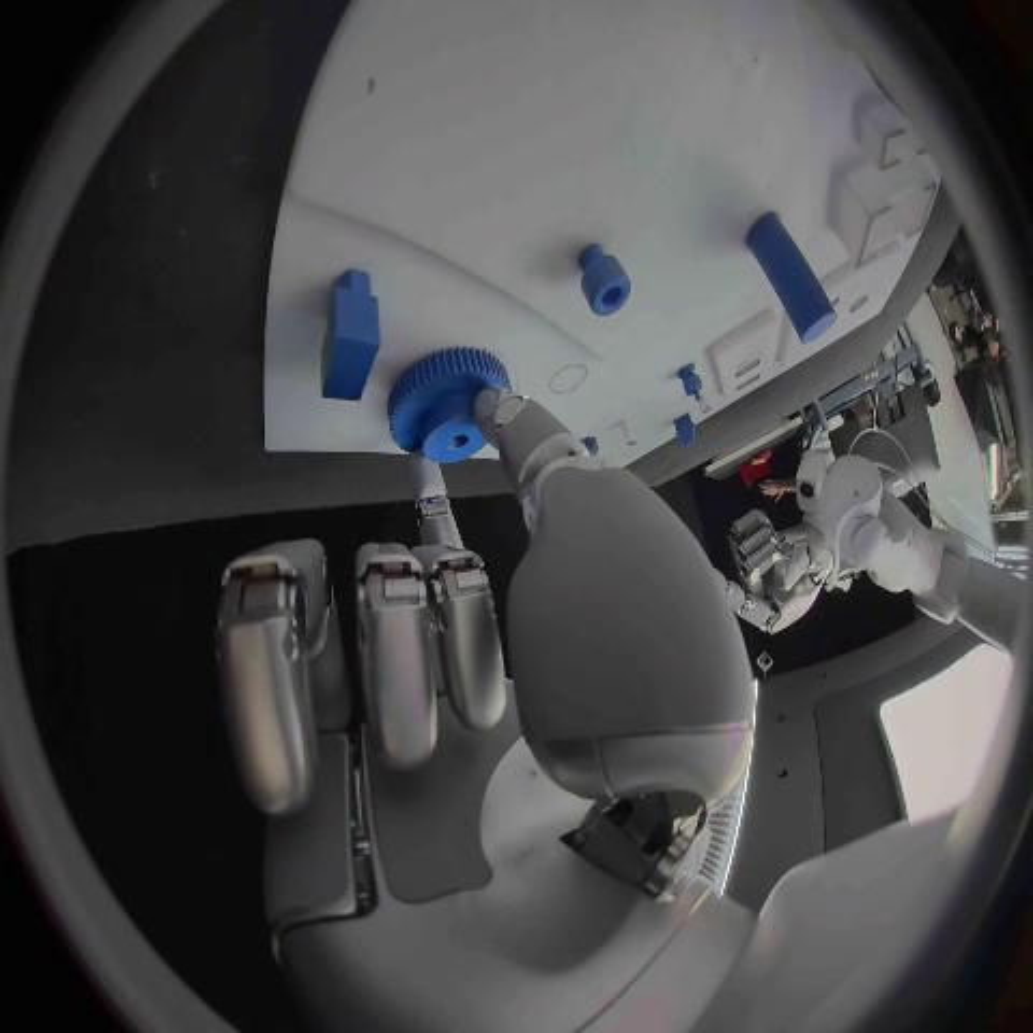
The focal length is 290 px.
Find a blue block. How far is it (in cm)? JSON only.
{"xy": [354, 332], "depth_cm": 6.0}
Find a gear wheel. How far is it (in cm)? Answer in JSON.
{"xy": [448, 401], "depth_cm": 12.4}
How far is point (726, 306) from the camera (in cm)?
11.8
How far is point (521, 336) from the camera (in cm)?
11.4
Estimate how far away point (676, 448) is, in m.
0.41
